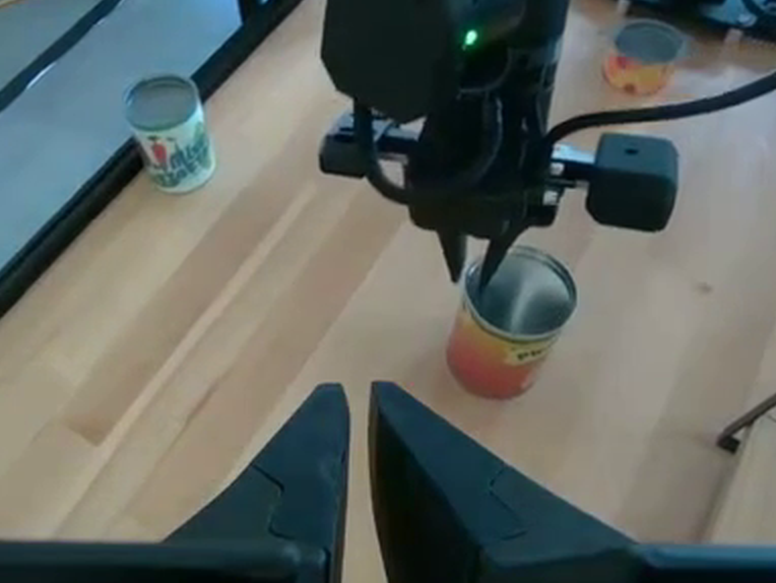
> Does this frame include the central can?
yes
